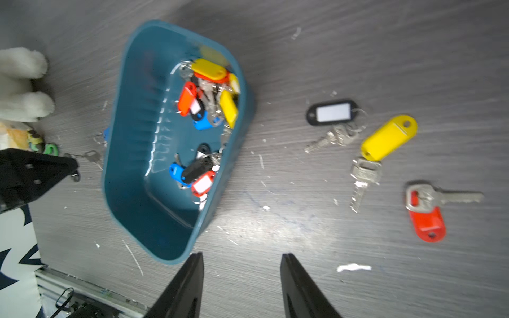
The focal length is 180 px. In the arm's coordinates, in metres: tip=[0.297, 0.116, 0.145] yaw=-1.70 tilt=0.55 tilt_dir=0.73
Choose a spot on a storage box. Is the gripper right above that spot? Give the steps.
Storage box: pixel (131, 143)
Spot straight below the gripper: (295, 192)
Error right in the image ≈ -0.223 m
Error up in the image ≈ 0.052 m
Image right, in the arm's axes = (cos(yaw), sin(yaw)) = (cos(-1.70), sin(-1.70)) = (-0.129, -0.992)
Image up, in the arm's axes = (-sin(yaw), cos(yaw)) = (0.992, -0.129)
Move = error right · image right + error up · image up = -0.223 · (-0.129, -0.992) + 0.052 · (0.992, -0.129) = (0.080, 0.215) m
Target = tip + move = (0.297, 0.116) + (0.080, 0.215) = (0.377, 0.331) m
Length of the move = √(0.080² + 0.215²) = 0.229 m
Lined up (within 0.02 m)? 0.229 ≥ 0.02, so no
